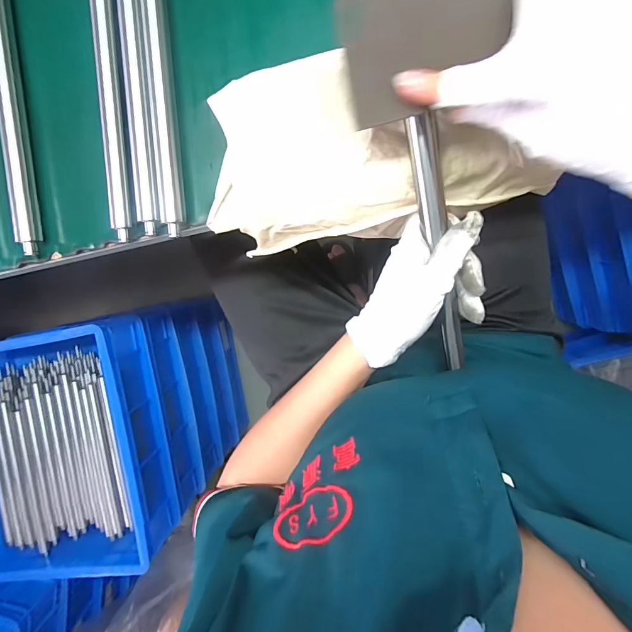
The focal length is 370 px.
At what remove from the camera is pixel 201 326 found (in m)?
0.90

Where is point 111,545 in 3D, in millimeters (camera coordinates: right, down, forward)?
(-336, 368, 640)

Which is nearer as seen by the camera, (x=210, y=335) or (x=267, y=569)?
(x=267, y=569)

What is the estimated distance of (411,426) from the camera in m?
0.23

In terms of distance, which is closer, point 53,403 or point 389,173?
point 389,173

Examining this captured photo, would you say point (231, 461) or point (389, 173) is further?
point (231, 461)

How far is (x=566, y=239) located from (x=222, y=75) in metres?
0.80

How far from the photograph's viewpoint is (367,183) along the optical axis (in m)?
0.27

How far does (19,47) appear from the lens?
0.29 m

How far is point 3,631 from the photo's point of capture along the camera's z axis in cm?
64.2

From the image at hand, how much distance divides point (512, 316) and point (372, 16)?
0.34 meters

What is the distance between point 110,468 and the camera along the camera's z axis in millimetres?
619

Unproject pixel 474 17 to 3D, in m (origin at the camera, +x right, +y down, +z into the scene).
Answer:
(0.082, -0.155, 0.177)

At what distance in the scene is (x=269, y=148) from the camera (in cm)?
25.4

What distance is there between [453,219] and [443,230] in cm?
1.7

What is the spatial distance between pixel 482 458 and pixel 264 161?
231 mm

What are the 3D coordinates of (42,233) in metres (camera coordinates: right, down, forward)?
(-0.237, -0.073, 0.305)

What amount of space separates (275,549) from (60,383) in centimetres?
59.0

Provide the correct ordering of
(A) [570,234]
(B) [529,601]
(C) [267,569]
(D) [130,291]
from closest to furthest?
1. (B) [529,601]
2. (C) [267,569]
3. (A) [570,234]
4. (D) [130,291]

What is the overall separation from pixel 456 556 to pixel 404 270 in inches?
7.00

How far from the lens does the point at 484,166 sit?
0.829 feet

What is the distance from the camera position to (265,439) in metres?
0.34

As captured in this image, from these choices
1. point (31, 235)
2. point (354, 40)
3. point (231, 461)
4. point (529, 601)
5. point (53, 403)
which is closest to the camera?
point (529, 601)
